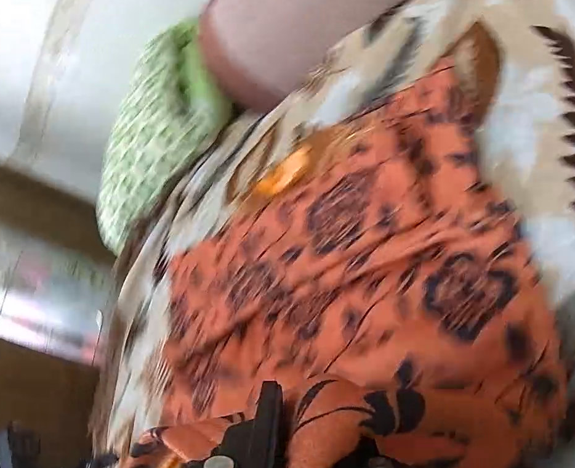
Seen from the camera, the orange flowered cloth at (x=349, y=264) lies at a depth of three hundred sixteen millimetres.
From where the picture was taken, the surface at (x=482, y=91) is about two hundred ninety-seven millimetres away.
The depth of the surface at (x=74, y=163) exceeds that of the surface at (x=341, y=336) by one thousand twenty-six millimetres.
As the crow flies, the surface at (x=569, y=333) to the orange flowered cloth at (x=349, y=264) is one hundred eighty-nine millimetres.
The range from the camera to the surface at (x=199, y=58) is seven hundred sixty-three millimetres.
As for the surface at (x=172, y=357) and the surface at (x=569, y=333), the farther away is the surface at (x=172, y=357).
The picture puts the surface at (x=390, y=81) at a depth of four hundred fifteen millimetres.
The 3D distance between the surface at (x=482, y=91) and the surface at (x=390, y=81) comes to one hundred thirty-nine millimetres.
